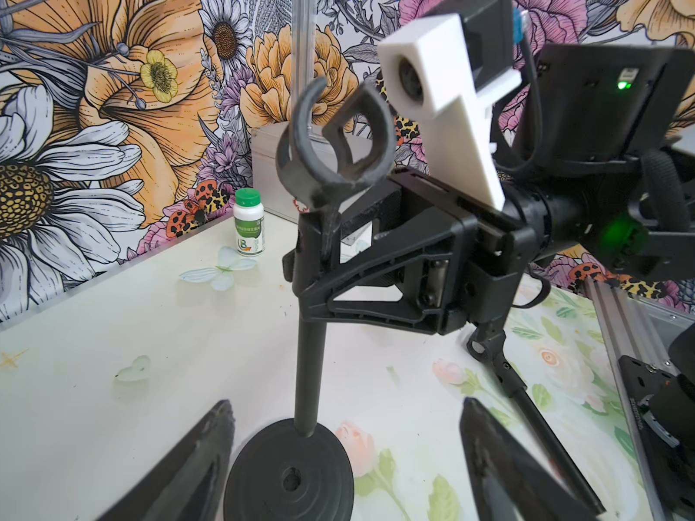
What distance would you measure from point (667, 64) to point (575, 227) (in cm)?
8.4

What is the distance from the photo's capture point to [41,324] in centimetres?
37.5

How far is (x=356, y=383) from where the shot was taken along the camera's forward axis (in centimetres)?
36.4

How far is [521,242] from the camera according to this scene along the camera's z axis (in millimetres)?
131

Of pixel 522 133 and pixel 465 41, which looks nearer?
pixel 465 41

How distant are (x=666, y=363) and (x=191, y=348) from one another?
0.683 meters

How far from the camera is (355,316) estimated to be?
0.151 m

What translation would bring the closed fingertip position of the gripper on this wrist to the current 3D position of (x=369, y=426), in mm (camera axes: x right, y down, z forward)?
(23, 123, 229)

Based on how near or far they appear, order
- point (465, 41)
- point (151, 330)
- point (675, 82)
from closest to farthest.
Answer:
1. point (465, 41)
2. point (675, 82)
3. point (151, 330)

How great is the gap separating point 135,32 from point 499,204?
20.68 inches

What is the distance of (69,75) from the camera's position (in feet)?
1.174

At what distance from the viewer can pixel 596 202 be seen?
18.0 centimetres

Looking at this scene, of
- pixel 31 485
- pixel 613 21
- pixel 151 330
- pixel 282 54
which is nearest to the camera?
pixel 31 485

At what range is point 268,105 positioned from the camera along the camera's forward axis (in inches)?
26.10

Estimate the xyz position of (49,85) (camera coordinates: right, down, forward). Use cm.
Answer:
(-35.5, -19.6, 34.6)

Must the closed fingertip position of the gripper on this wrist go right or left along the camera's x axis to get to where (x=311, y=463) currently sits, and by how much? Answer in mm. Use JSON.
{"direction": "left", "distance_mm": 34}

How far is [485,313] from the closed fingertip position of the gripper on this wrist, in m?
0.088

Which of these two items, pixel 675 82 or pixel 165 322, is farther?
pixel 165 322

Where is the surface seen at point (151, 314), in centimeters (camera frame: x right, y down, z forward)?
(-27.1, 6.9, 40.8)

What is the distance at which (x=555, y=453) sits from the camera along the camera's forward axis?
0.311 metres

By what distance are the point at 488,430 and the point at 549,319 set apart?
0.518 meters

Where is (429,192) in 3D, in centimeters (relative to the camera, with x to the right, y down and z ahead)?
(4.4, -3.4, 15.7)

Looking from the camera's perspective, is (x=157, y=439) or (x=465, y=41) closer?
(x=465, y=41)

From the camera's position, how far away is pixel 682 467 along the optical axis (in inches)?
12.48

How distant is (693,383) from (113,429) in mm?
612

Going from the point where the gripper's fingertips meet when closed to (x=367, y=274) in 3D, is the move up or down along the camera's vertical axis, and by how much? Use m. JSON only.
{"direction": "up", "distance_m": 0.042}

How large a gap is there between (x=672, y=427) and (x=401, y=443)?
314 mm
